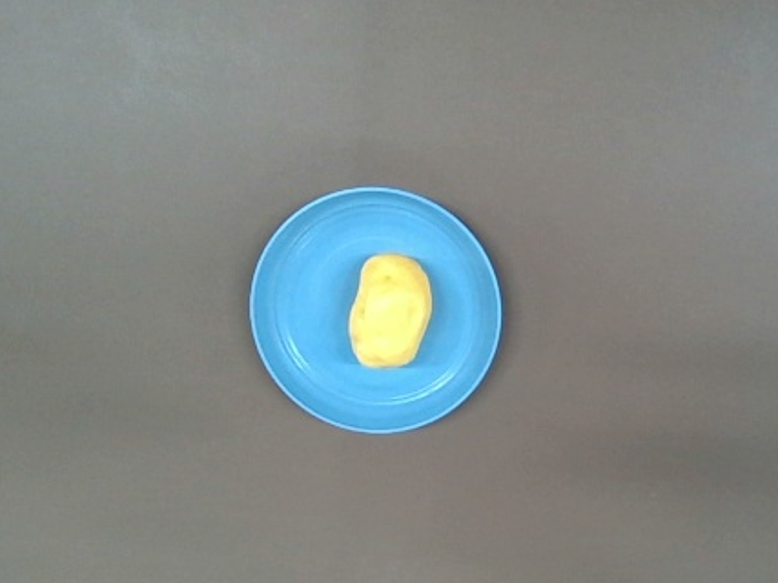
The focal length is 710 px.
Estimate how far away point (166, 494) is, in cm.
62.4
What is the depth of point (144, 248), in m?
0.568
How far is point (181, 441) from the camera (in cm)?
61.1
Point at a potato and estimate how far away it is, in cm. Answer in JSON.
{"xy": [390, 308], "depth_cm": 53.2}
